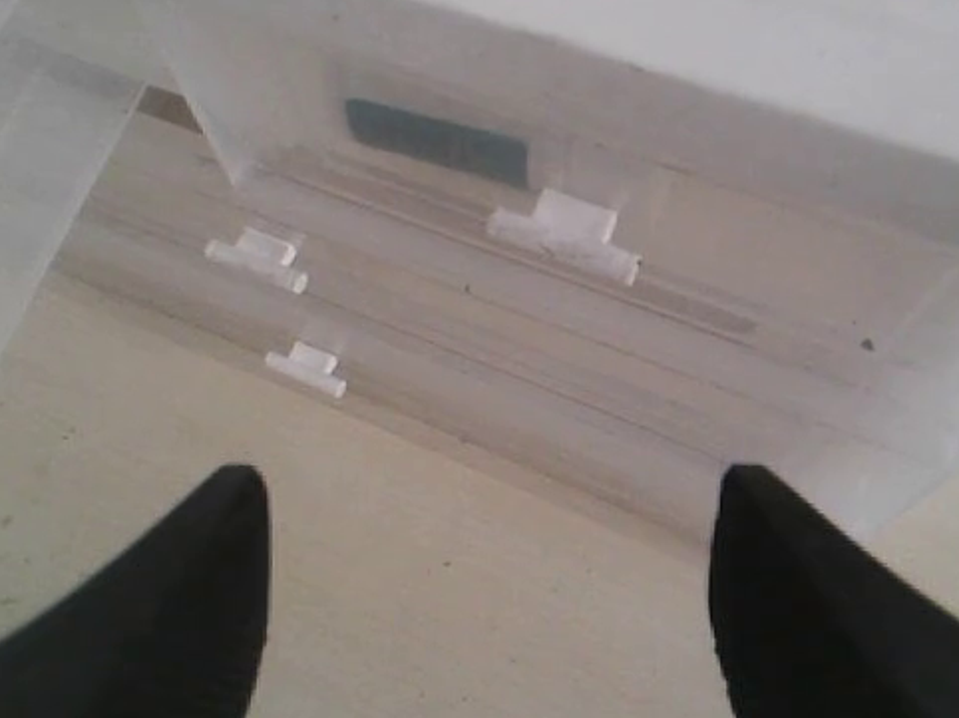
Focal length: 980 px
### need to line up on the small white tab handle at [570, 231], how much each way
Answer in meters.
right by 0.015 m and up by 0.014 m

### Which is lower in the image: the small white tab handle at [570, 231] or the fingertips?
the fingertips

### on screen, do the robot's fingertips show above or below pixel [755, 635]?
above

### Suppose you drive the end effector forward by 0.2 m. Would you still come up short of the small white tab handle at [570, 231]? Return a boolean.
false

